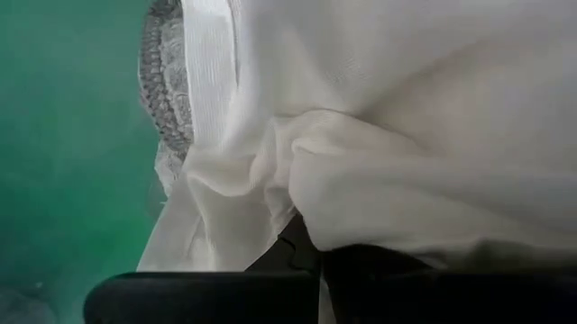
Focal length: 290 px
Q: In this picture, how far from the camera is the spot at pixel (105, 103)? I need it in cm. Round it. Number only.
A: 16
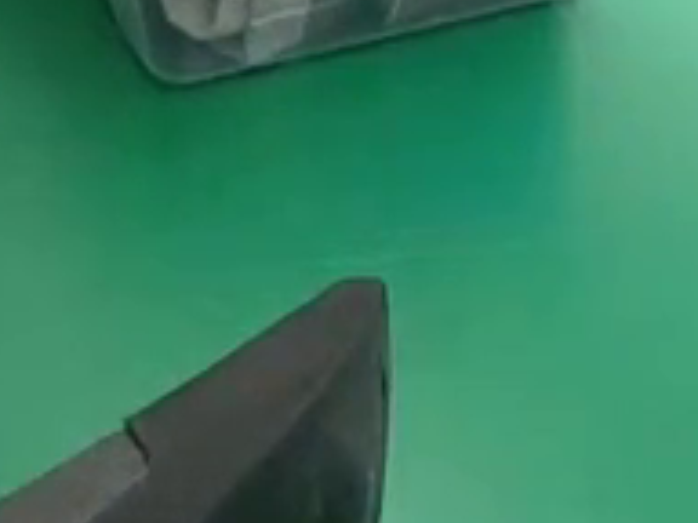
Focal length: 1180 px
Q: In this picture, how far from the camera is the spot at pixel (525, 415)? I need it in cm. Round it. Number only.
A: 24
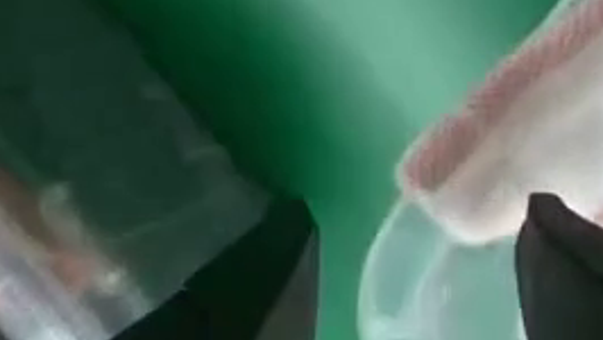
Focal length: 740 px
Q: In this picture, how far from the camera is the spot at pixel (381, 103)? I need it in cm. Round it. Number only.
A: 29
